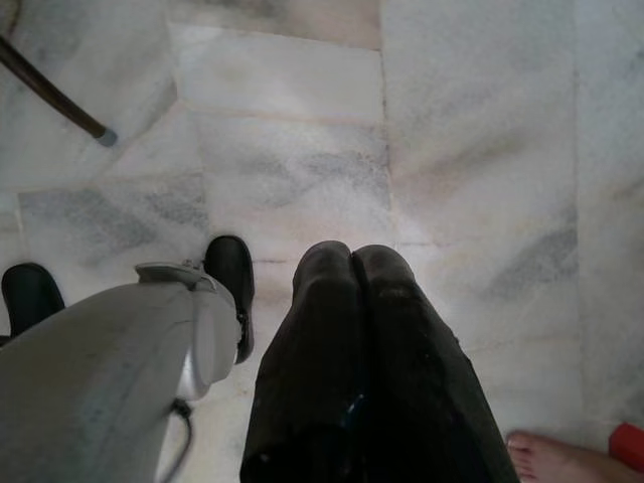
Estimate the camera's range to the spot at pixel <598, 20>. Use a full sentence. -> The spot at pixel <598, 20> has a depth from the camera of 25.1 inches.
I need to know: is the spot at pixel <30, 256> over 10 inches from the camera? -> Yes
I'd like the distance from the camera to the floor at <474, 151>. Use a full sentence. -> From the look of it, the floor at <474, 151> is 25.2 inches from the camera.
